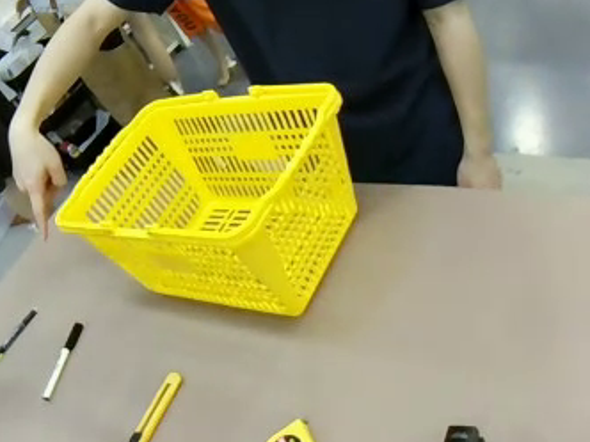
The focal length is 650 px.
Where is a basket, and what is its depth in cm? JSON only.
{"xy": [221, 199], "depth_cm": 100.1}
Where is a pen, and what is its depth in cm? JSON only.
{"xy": [75, 336], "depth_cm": 97.9}
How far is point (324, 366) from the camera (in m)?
0.732
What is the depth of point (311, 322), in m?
0.782
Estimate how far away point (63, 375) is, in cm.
93.6
